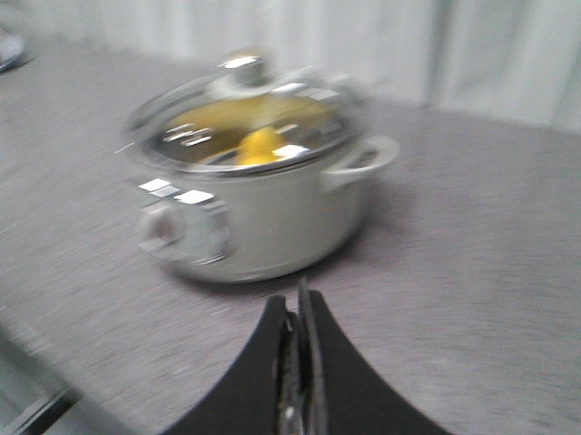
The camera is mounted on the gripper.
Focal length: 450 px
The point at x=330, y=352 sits 3.3 in from the camera.
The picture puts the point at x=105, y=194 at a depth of 24.1 in.
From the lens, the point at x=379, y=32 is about 29.3 in away.
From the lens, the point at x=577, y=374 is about 13.7 in away.
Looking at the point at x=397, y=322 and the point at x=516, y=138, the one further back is the point at x=516, y=138.
